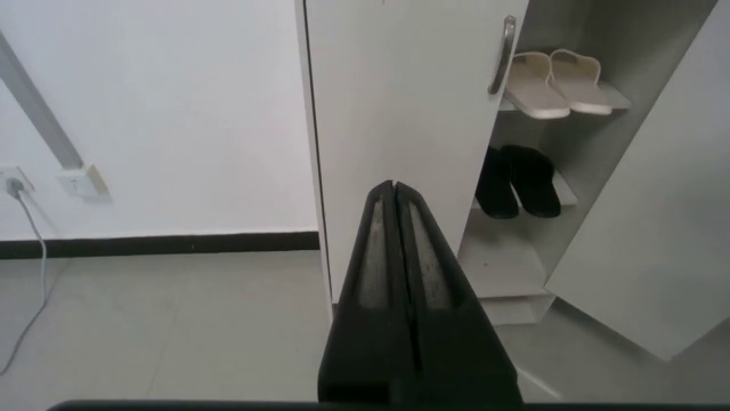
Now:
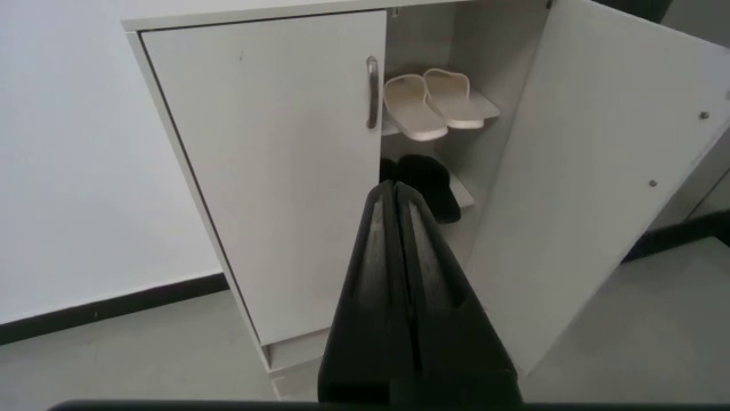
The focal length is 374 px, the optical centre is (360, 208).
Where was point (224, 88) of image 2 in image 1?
[367, 31]
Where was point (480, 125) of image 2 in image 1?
[608, 112]
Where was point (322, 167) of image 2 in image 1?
[436, 128]
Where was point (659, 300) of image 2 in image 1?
out of view
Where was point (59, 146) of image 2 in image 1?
[198, 87]
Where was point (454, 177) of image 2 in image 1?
[557, 173]
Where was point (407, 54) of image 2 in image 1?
[534, 37]
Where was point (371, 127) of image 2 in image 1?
[492, 93]
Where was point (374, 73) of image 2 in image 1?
[509, 38]
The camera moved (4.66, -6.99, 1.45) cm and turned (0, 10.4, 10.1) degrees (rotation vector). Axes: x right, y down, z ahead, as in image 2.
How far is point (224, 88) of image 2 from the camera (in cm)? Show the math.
In image 1: (367, 31)
Lens distortion: small
Without the rotation = (367, 31) rotated by (0, -10.4, -10.1) degrees = (267, 35)
Parallax in y = 35 − 88 = -53 px
Pixels from centre = 35 − 208 = -173 px
Depth = (focal length × move down − pixels from centre × move ahead) / parallax = (374 × (-6.99) − (-173) × 1.45) / (-53) = (-2614.26 − (-250.85)) / (-53) = -2363.41 / (-53) = 44.6 cm
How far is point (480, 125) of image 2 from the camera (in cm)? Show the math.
In image 1: (608, 112)
Lens distortion: small
Without the rotation = (608, 112) rotated by (0, -10.4, -10.1) degrees = (502, 88)
Parallax in y = 88 − 125 = -37 px
Pixels from centre = 88 − 208 = -120 px
Depth = (focal length × move down − pixels from centre × move ahead) / parallax = (374 × (-6.99) − (-120) × 1.45) / (-37) = (-2614.26 − (-174)) / (-37) = -2440.26 / (-37) = 66.0 cm
